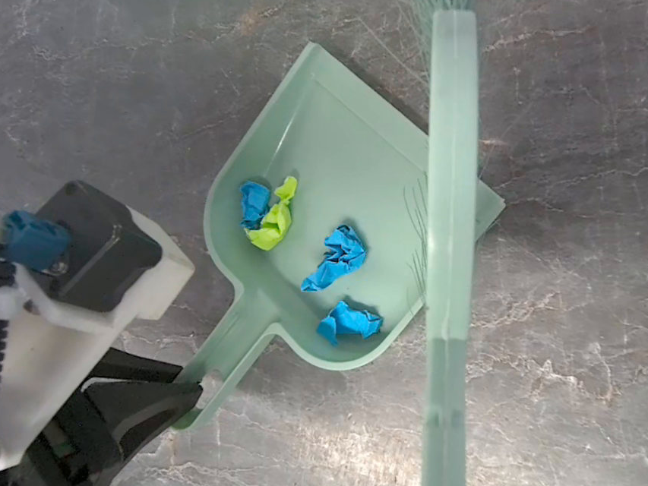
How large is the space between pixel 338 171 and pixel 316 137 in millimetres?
25

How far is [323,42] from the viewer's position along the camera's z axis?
12.81 inches

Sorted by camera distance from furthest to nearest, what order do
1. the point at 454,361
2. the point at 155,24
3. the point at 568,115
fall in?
the point at 155,24 → the point at 568,115 → the point at 454,361

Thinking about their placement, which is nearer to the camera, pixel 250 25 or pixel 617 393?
pixel 617 393

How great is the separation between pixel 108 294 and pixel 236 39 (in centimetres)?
21.2

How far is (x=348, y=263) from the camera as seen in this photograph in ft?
0.982

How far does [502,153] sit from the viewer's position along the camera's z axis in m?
0.262

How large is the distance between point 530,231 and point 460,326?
17.5cm

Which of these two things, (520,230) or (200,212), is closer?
(520,230)

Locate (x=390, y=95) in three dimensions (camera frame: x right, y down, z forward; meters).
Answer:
(0.041, -0.080, 0.299)

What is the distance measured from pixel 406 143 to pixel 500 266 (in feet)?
0.280

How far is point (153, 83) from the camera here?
39.2 cm

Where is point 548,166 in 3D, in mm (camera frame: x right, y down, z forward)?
(117, -38, 249)

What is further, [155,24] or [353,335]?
[155,24]

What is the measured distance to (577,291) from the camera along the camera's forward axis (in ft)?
0.775

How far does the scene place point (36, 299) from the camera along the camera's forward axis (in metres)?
0.188

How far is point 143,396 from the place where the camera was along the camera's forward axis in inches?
10.72

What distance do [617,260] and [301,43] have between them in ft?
0.734

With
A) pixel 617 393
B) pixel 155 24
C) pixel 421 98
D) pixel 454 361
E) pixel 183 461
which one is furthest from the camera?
pixel 155 24

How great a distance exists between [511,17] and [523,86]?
3.7 centimetres

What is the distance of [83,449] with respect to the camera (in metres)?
0.219

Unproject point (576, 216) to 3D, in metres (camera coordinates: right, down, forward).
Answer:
(0.129, -0.013, 0.239)

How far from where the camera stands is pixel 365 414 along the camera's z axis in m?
0.290
